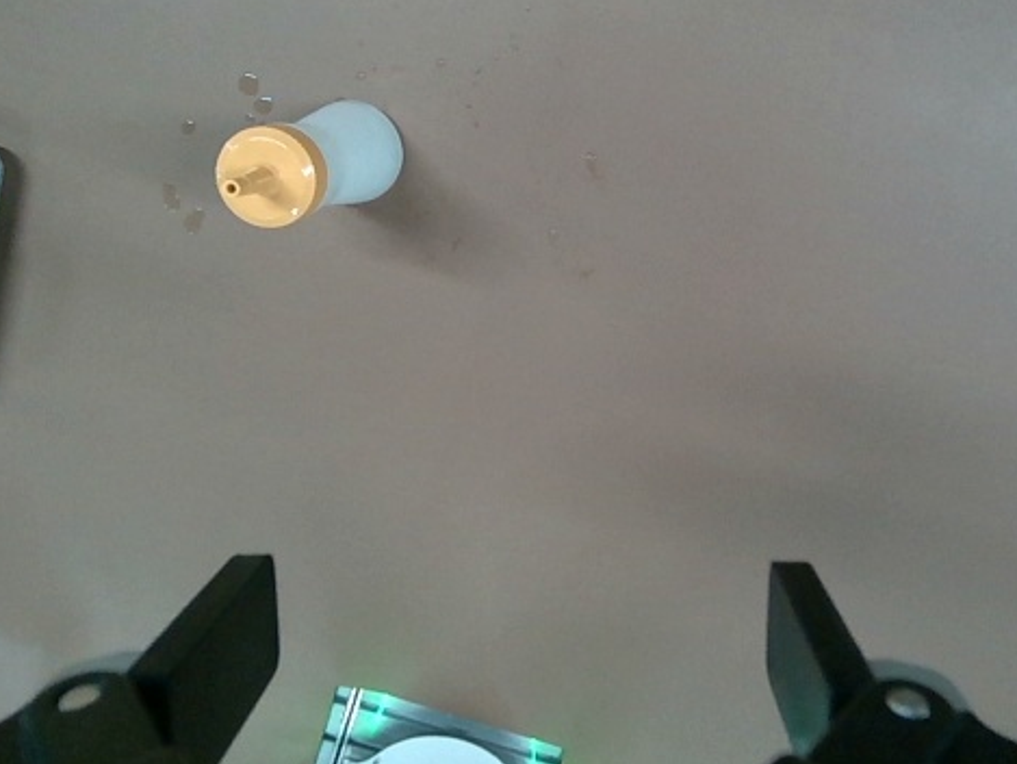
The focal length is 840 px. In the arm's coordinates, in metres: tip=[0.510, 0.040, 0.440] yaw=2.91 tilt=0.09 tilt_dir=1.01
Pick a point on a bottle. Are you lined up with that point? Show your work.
Bottle: pixel (309, 163)
Where the gripper would land: (580, 232)
Error right in the picture ~ -0.136 m
Error up in the picture ~ 0.061 m
Picture right, in the arm's axes = (cos(yaw), sin(yaw)) = (cos(2.91), sin(2.91)) = (-0.973, 0.230)
Picture up, in the arm's axes = (-sin(yaw), cos(yaw)) = (-0.230, -0.973)
Move = error right * picture right + error up * picture up = -0.136 * (-0.973, 0.230) + 0.061 * (-0.230, -0.973) = (0.118, -0.091) m
Goal = tip + move = (0.510, 0.040) + (0.118, -0.091) = (0.628, -0.051) m
Distance to move = sqrt(0.118**2 + (-0.091)**2) = 0.149 m
Lined up (within 0.02 m)? 0.149 >= 0.02, so no
